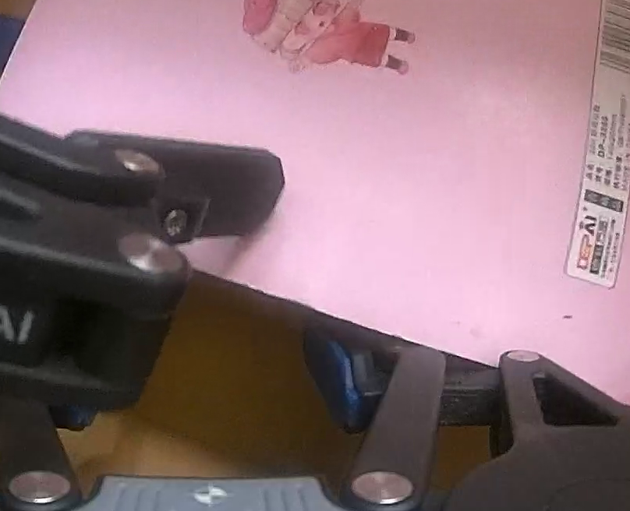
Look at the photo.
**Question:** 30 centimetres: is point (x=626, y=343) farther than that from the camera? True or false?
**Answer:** false

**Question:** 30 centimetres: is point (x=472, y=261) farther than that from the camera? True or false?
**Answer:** false

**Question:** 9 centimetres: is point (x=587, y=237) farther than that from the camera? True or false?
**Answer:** true

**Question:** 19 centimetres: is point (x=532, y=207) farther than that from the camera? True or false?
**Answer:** false

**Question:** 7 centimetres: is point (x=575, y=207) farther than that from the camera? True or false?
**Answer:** true

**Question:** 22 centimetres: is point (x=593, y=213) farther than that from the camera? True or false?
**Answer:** false

